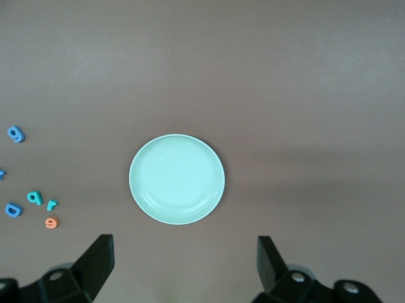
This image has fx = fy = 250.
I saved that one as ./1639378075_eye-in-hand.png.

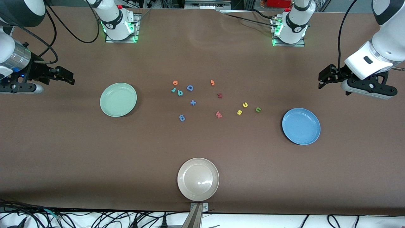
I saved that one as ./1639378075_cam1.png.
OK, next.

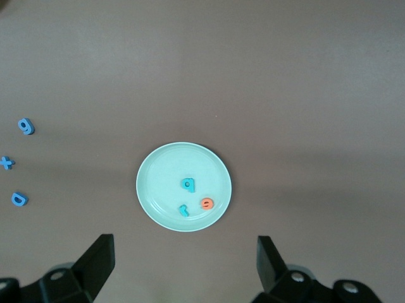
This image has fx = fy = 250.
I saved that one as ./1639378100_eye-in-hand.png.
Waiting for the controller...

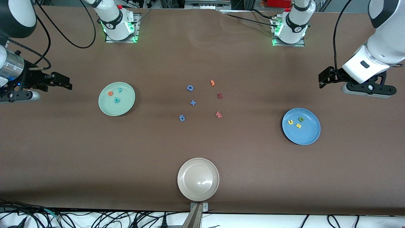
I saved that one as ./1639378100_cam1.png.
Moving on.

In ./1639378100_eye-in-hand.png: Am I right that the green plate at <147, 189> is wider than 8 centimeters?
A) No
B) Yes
B) Yes
